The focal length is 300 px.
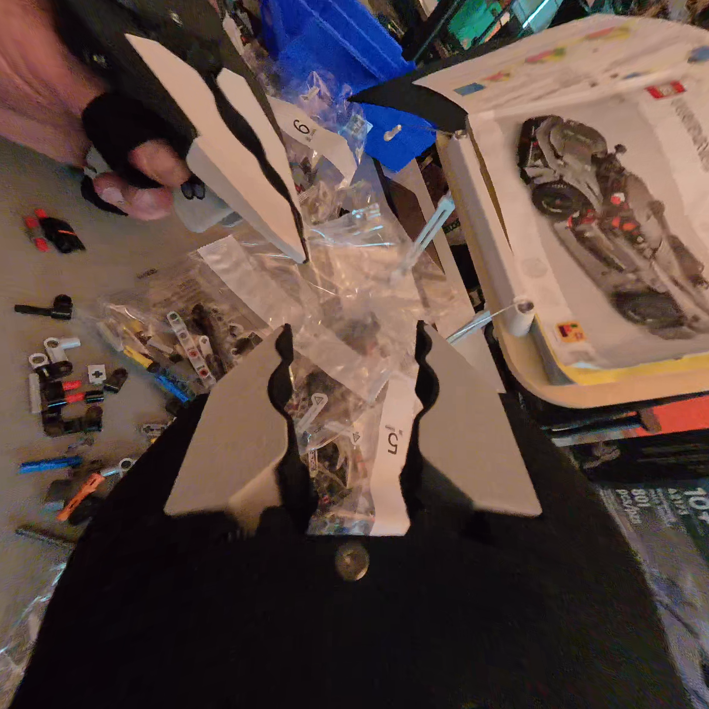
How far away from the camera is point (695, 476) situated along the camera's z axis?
0.879 ft

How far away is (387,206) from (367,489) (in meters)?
0.464

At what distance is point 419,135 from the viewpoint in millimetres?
519

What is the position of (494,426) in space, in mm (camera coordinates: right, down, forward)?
(37, 19, 80)

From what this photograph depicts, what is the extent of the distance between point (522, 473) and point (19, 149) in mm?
351

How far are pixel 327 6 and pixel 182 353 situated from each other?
639 millimetres

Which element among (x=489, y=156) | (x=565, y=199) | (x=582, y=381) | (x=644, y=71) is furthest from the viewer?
(x=644, y=71)

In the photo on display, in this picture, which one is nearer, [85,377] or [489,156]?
[85,377]

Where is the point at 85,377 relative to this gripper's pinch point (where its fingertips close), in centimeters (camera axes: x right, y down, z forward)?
(-17.0, 3.0, 3.5)

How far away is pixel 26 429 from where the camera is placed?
0.164 metres

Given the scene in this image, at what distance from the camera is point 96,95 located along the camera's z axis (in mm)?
135

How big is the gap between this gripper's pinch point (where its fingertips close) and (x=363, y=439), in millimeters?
151

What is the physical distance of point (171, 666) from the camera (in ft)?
0.128

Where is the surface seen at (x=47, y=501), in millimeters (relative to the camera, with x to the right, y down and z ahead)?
(-159, 77, 155)

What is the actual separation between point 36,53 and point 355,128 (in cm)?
32.8

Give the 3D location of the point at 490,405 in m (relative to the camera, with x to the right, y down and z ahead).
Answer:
(0.040, 0.015, 0.087)

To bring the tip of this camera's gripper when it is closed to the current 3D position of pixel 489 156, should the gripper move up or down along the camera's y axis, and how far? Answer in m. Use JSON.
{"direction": "up", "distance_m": 0.164}

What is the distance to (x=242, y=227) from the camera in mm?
310

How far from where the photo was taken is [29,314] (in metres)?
0.182

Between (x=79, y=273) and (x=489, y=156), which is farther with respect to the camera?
(x=489, y=156)

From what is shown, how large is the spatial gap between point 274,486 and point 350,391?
20.1 centimetres

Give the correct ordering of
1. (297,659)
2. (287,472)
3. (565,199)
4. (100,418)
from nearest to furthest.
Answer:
(297,659) < (287,472) < (100,418) < (565,199)

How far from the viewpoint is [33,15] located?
0.123m

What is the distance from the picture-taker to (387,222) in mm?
498

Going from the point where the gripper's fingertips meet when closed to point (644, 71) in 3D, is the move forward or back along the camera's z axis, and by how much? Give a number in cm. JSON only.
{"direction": "forward", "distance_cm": 15.8}

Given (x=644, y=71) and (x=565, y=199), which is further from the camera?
(x=644, y=71)
